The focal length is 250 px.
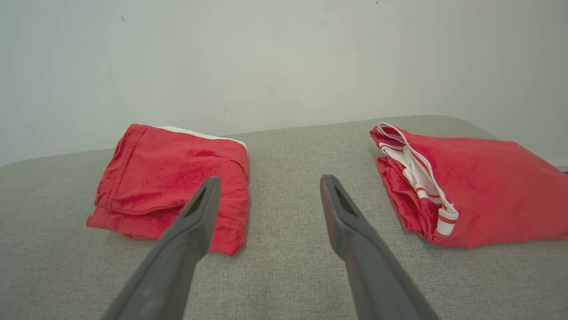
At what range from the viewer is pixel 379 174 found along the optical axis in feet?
1.030

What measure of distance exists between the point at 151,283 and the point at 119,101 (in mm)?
752

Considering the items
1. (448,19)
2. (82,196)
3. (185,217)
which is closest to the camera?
(185,217)

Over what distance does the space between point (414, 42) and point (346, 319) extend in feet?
2.104

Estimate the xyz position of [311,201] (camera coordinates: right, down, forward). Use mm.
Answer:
(31, 46, 278)

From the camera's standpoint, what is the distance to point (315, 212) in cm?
26.2

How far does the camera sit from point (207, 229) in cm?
8.7

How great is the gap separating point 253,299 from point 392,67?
62.8 cm

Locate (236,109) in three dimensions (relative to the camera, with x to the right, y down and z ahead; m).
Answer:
(-0.127, -0.136, 0.674)

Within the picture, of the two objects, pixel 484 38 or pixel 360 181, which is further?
pixel 484 38

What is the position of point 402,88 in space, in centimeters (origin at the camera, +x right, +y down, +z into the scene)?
(30.5, -18.3, 65.3)

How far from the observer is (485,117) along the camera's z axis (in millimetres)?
686

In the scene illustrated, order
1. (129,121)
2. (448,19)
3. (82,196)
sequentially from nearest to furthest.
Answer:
(82,196), (448,19), (129,121)

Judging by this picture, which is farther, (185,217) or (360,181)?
(360,181)

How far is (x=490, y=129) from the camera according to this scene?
0.702m

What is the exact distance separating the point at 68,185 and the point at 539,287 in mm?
570

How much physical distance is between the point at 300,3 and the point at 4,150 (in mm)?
979

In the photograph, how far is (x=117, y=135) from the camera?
70.2 cm

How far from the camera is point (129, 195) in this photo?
0.241 m

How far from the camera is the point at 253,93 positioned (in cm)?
65.6

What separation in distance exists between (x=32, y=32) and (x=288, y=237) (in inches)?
32.00

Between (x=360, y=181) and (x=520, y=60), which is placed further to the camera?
(x=520, y=60)

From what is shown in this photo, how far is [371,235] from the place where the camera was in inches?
3.04
